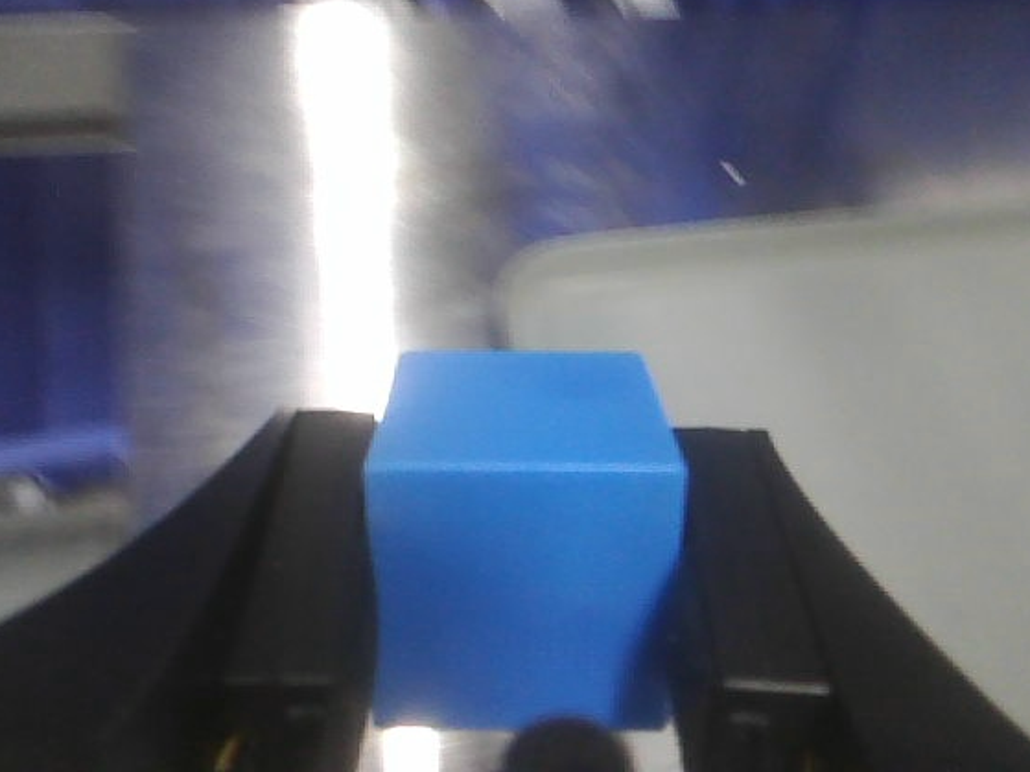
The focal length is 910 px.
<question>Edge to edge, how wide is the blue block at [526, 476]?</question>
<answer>3.1 centimetres, roughly.</answer>
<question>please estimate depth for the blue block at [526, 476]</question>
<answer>8.9 centimetres, roughly.</answer>
